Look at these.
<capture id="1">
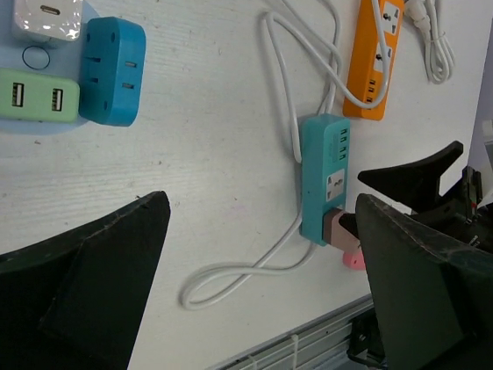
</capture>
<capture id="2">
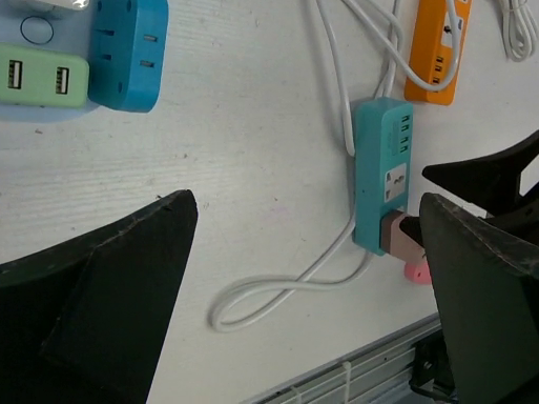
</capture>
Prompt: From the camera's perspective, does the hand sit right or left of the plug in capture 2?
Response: right

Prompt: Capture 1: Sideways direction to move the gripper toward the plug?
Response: left

